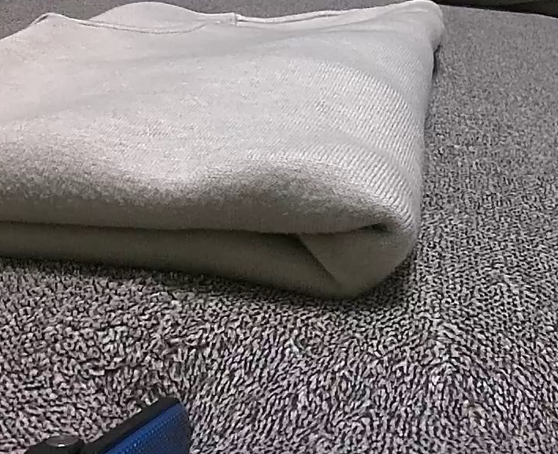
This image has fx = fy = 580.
camera-to-point (122, 443) distance (inches): 3.8
point (498, 267)–point (74, 114) distance (inches): 6.2
point (74, 114) depth (inches): 7.9
point (548, 280) depth (from camera) (inches): 7.0
distance from camera to point (499, 265) (inches): 7.3
point (259, 263) depth estimate (inches): 7.0
